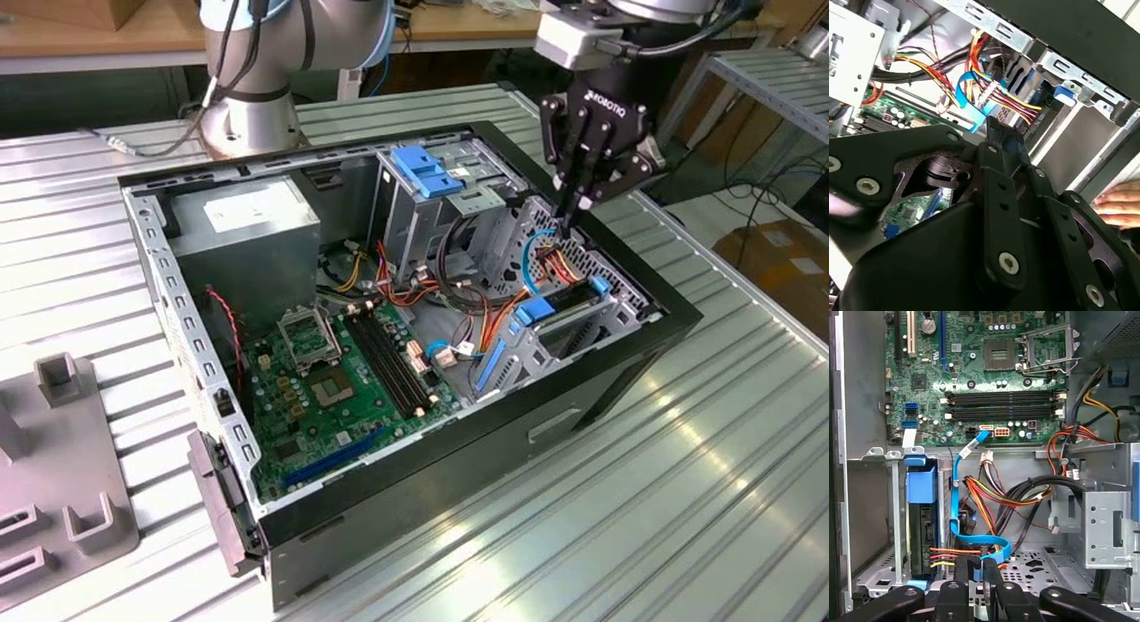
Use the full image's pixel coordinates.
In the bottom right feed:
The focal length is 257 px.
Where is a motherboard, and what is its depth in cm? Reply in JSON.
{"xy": [996, 369], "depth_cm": 33.9}
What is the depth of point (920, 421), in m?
0.34
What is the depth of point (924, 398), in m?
0.35
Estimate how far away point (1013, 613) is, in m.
0.09
